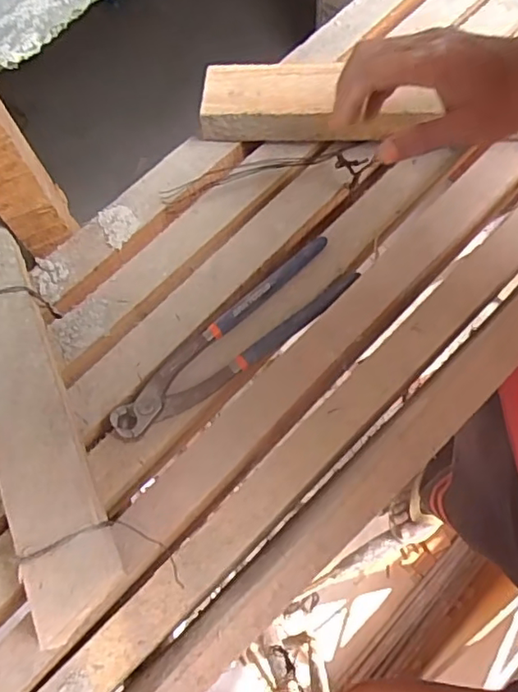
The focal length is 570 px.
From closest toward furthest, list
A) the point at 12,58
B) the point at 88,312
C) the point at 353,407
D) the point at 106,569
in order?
the point at 106,569, the point at 353,407, the point at 88,312, the point at 12,58

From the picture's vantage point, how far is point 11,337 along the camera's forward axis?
40.6 centimetres

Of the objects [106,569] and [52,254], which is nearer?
[106,569]

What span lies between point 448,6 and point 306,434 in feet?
1.48

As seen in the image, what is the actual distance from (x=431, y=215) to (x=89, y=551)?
0.36 metres

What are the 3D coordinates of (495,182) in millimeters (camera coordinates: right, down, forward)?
(191, -133, 467)

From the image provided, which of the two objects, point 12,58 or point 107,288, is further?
point 12,58

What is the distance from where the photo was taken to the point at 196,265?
478mm

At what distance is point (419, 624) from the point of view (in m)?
2.56

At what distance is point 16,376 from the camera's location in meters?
0.40

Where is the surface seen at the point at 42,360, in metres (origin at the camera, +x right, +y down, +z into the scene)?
(-0.154, 0.010, 0.400)

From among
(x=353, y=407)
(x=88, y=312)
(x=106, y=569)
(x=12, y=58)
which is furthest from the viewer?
(x=12, y=58)

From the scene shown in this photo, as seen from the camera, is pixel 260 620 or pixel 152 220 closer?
pixel 260 620

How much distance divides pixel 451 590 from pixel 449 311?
2.50 meters

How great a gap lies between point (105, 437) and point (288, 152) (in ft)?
0.96

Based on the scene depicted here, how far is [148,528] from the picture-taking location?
390mm

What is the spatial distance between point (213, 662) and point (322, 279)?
0.949 ft

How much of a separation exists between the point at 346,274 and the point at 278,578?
0.24 meters

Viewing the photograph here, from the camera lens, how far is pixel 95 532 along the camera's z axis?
0.36 meters

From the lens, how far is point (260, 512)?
39.1 centimetres

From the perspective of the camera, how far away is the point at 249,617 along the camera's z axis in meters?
0.37

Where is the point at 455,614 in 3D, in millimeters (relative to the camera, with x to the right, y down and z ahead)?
(863, 1180, 2562)

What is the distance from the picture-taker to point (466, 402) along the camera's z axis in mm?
409
